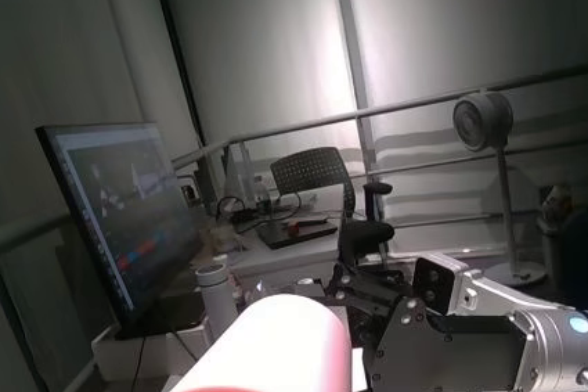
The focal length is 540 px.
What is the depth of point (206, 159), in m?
2.859
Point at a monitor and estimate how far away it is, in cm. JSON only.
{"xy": [116, 176], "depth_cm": 109.7}
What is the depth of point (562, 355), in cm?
32.8
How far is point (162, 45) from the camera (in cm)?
280.8
